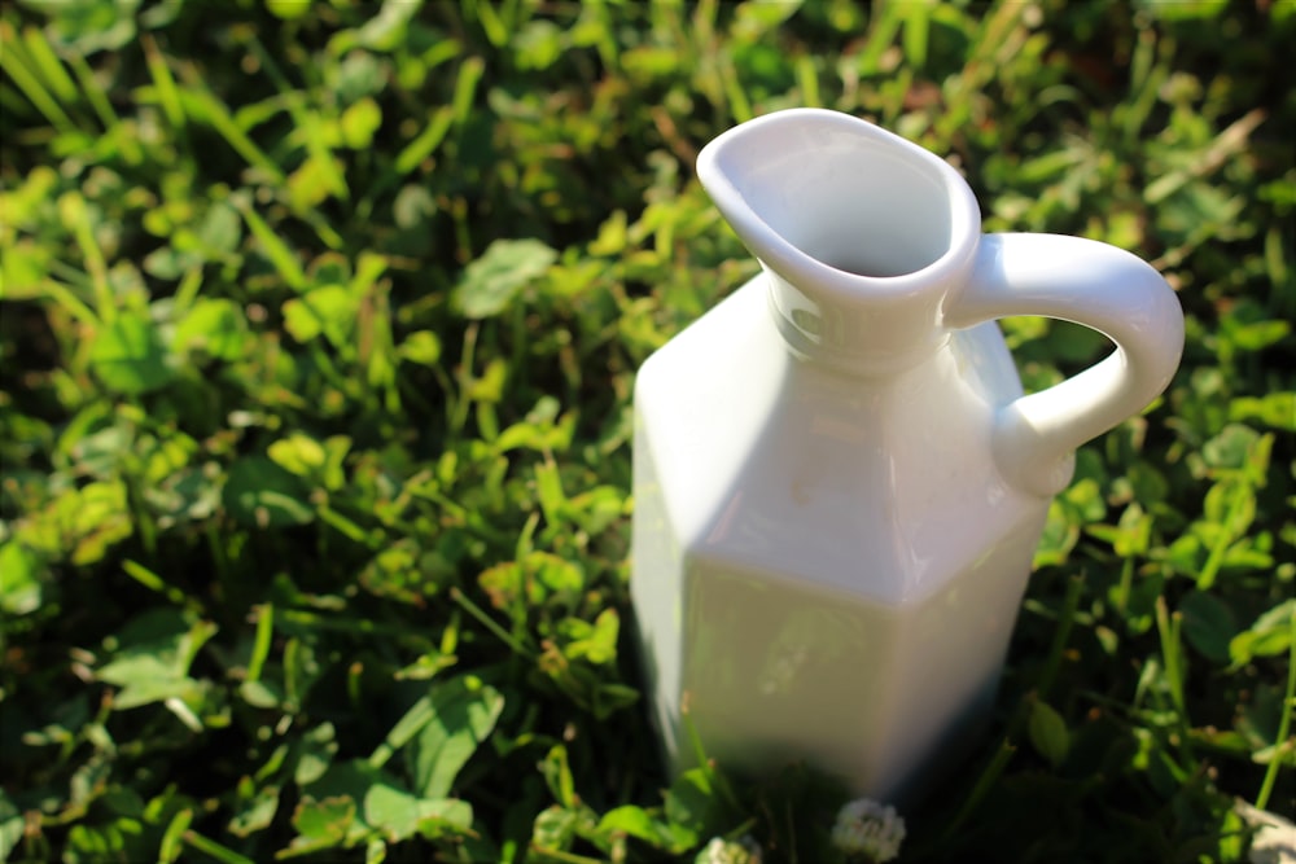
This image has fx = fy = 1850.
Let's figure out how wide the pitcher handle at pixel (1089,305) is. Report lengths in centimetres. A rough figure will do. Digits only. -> 4
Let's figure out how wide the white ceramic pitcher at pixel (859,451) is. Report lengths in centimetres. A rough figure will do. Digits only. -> 8
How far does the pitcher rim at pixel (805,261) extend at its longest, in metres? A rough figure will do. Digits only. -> 0.05
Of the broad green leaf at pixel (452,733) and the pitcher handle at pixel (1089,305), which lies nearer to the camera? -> pitcher handle
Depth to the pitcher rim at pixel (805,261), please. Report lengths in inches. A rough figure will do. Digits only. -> 12
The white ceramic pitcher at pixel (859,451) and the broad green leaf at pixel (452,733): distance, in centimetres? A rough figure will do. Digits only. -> 14
